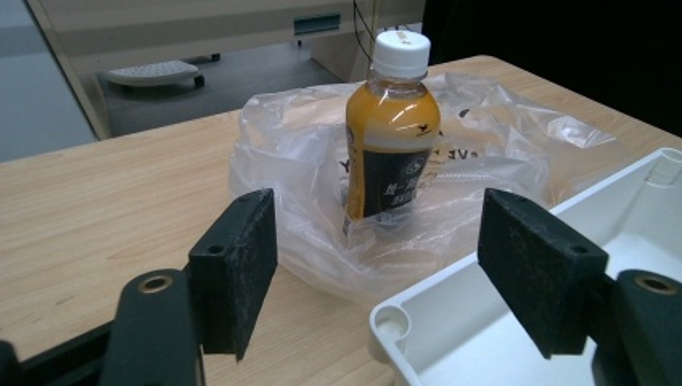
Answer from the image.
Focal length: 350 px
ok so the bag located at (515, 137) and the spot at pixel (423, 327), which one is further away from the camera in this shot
The bag located at (515, 137) is deeper.

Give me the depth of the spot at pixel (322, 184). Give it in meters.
The camera is 0.231 meters from the spot at pixel (322, 184).

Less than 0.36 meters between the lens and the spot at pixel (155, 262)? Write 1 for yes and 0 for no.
1

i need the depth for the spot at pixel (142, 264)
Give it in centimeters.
Roughly 26.8 centimeters.

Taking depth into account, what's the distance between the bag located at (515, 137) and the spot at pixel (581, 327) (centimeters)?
30.3 centimeters or so.

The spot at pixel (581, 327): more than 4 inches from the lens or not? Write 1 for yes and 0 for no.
0

